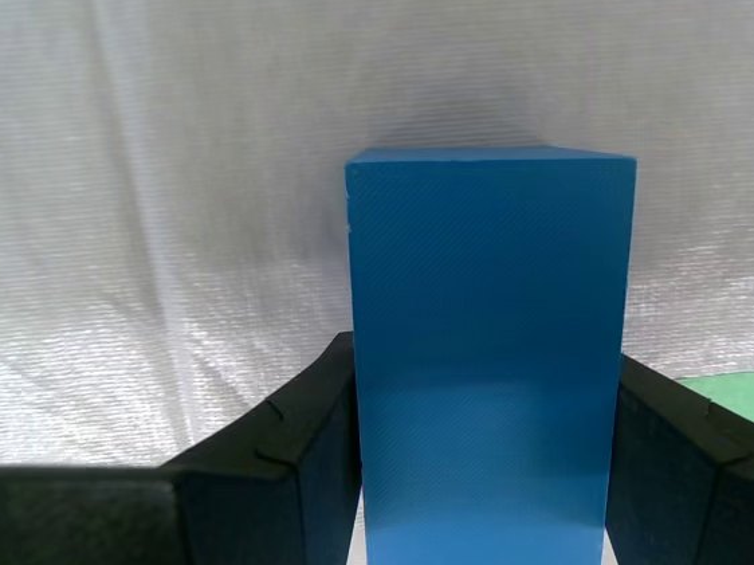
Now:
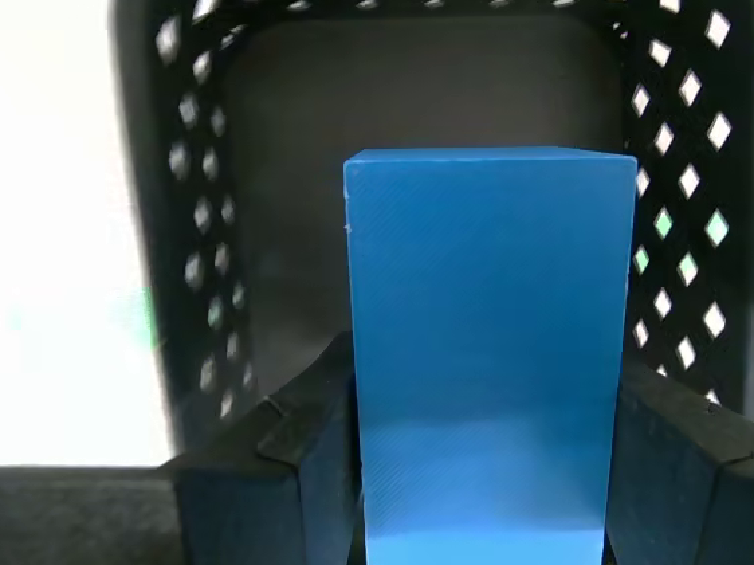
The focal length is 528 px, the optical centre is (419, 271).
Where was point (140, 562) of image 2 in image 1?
on the gripper
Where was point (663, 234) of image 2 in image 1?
out of view
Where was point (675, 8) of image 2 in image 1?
out of view
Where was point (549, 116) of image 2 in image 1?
out of view
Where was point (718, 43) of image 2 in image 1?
out of view
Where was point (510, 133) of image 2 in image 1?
out of view
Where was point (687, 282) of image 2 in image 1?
out of view
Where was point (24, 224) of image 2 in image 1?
out of view
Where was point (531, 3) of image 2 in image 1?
out of view
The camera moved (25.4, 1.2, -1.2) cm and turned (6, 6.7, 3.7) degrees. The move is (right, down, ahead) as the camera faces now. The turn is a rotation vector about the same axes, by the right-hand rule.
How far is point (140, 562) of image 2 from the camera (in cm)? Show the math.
Same point in image 1: it moves with the camera, so can't triangulate
Depth by eye ≈ 3.6 cm
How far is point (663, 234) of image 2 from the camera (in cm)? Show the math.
Same point in image 1: out of view, so can't triangulate
Depth by eye ≈ 15.3 cm
